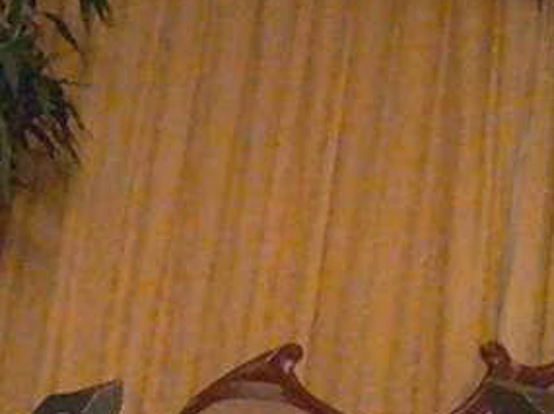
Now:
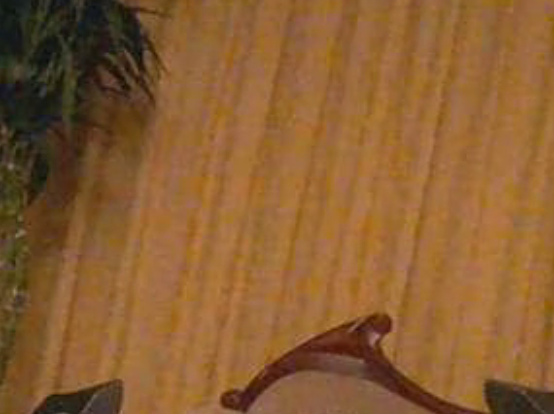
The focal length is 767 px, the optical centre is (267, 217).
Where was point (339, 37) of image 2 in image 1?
[243, 97]
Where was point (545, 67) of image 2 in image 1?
[424, 119]
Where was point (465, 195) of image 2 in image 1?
[361, 234]
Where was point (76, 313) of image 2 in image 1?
[8, 361]
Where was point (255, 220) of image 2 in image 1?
[174, 265]
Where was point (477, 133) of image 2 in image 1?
[368, 179]
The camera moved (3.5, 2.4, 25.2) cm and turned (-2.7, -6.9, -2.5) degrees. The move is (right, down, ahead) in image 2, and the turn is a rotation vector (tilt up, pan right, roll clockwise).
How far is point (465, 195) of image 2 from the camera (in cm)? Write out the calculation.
In image 1: (361, 234)
Lens distortion: small
With the camera's turn undone = (361, 234) rotated by (2.7, 6.9, 2.5) degrees = (457, 204)
Disparity in y = 204 - 195 = 9 px, too small to triangulate
Depth ≈ 237.1 cm
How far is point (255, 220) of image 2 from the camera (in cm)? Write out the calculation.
In image 1: (174, 265)
Lens distortion: small
With the camera's turn undone = (174, 265) rotated by (2.7, 6.9, 2.5) degrees = (266, 226)
Disparity in x = 266 - 255 = 11 px
Pixels from centre = 266 - 267 = -1 px
Depth = (focal length · move right - pixels from centre · move ahead) / disparity = (767 · 3.5 - (-1) · 25.2) / 11 = (2684.5 - (-25.2)) / 11 = 2709.7 / 11 = 246.3 cm
